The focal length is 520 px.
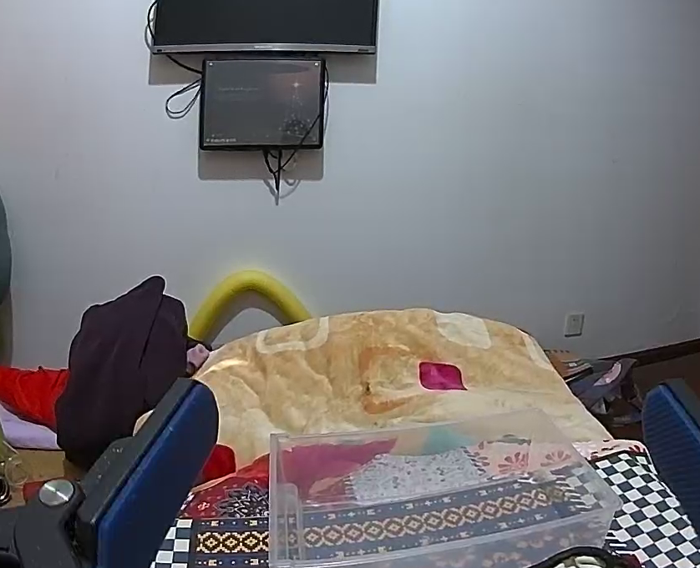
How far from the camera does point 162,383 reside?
916mm

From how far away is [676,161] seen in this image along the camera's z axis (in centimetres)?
189.3

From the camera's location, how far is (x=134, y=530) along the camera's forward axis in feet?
0.254

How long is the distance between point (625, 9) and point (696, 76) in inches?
19.85

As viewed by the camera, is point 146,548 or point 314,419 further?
point 314,419

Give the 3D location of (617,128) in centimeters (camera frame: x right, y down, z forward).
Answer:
(107.3, -62.7, 180.4)

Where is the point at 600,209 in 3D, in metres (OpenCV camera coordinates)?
(1.003, -0.292, 1.880)

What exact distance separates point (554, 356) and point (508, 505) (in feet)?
4.812

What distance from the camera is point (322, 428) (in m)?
0.841

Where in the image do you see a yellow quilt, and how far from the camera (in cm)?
[382, 359], 96.9 cm

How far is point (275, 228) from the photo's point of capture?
67.09 inches

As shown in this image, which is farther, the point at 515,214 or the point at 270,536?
the point at 515,214

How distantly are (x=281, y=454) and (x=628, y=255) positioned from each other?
6.497 ft

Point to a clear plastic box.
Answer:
(440, 505)

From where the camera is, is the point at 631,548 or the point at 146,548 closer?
the point at 146,548

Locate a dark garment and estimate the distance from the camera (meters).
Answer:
[123,359], 0.925 meters

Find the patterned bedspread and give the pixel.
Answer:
(667, 505)

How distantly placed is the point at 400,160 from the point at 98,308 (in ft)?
3.566

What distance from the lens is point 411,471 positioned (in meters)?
0.466

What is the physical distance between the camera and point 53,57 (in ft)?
4.681

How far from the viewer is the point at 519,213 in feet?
5.989
